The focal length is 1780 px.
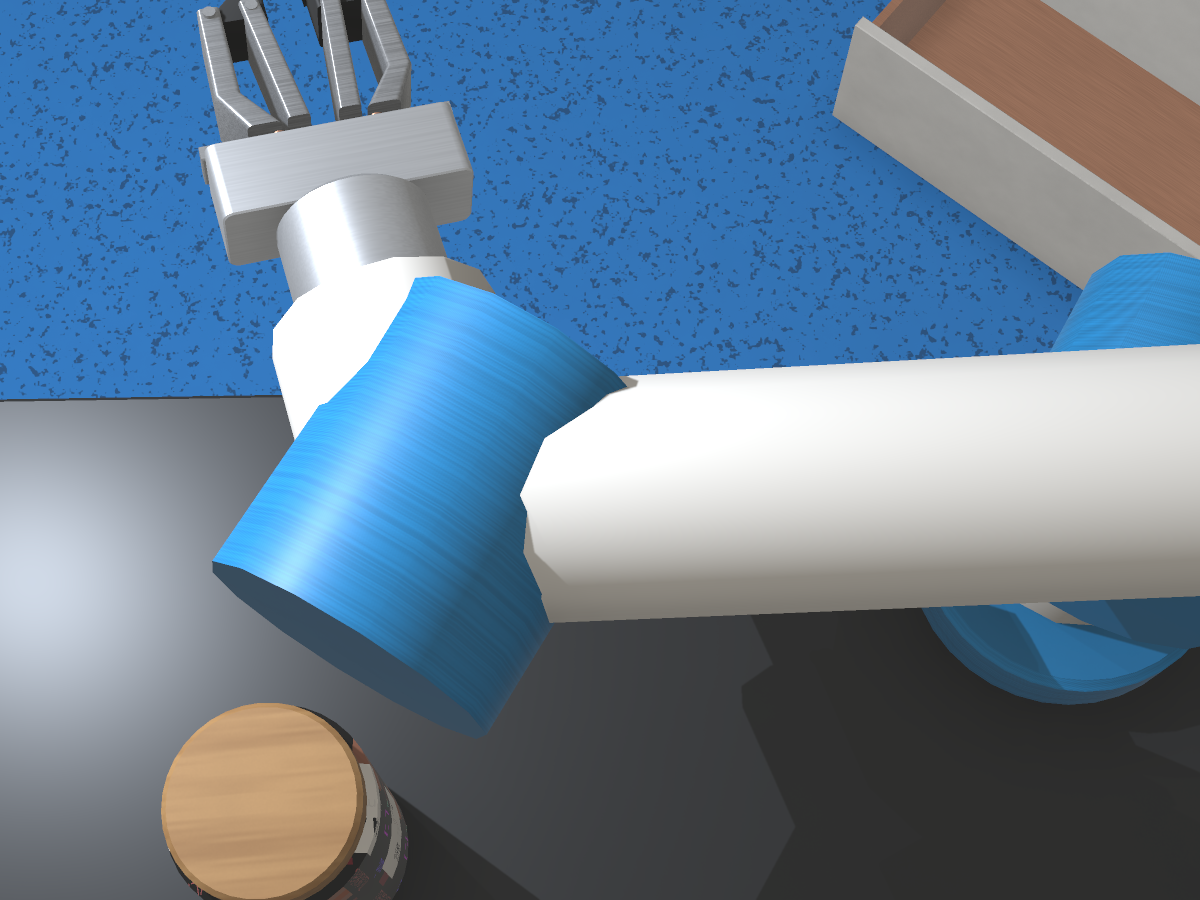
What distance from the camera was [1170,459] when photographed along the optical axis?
1.634ft

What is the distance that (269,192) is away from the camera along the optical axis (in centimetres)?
59.1

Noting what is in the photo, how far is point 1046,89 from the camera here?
5.638 ft

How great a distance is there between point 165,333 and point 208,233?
107mm

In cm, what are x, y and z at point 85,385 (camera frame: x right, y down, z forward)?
(-47.0, -5.9, 162.3)

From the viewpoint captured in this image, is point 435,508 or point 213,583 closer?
point 435,508

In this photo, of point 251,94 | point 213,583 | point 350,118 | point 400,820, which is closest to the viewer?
point 350,118

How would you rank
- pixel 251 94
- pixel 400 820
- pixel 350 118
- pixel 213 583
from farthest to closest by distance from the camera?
1. pixel 251 94
2. pixel 213 583
3. pixel 400 820
4. pixel 350 118

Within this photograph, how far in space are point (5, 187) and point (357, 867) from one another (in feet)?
4.051

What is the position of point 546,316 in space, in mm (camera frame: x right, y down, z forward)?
(-50, -124, 1649)

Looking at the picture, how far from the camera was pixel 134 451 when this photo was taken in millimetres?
803

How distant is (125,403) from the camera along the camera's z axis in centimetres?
81.1

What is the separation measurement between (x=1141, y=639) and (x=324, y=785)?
0.304 meters

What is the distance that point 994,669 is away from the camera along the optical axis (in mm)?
748

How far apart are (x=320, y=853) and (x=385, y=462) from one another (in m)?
0.167

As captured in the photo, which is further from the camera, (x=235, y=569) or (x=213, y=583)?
(x=213, y=583)

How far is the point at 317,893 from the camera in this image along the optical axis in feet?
2.026

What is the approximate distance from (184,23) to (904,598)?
1.403 meters

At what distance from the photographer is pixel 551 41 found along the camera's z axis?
68.81 inches

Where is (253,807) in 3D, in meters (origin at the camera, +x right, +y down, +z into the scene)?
(-0.119, 0.123, 0.611)

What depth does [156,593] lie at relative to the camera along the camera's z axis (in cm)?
78.1

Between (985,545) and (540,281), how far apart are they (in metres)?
1.180
